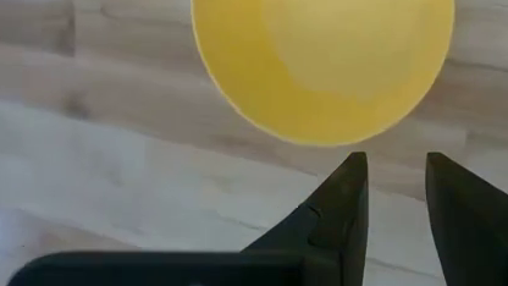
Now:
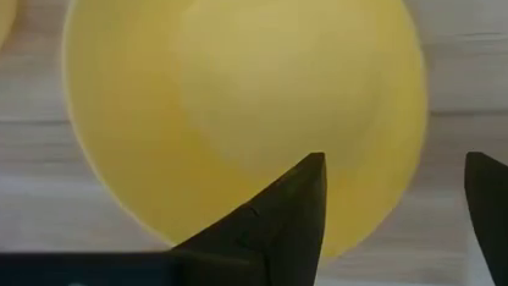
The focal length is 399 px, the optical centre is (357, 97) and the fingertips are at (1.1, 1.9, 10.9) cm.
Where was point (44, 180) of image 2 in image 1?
[142, 68]
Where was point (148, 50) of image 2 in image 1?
out of view
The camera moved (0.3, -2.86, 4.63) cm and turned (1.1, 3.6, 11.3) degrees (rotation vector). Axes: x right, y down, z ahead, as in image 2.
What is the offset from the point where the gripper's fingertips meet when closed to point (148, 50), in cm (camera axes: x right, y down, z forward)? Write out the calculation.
Match in image 1: out of view, so can't triangulate
Depth ~ 14.7 cm
Right of the camera = (x - centre x) * depth / focal length = (148 - 357) * 14.7 / 399 = -7.7 cm
Down from the camera = (y - centre y) * depth / focal length = (50 - 97) * 14.7 / 399 = -1.7 cm
From the fingertips = (right, down, depth) - fingertips = (-7.7, -1.7, 14.7) - (1.1, 1.9, 10.9) = (-8.8, -3.6, 3.8) cm
Would the fingertips close on that exact spot? no
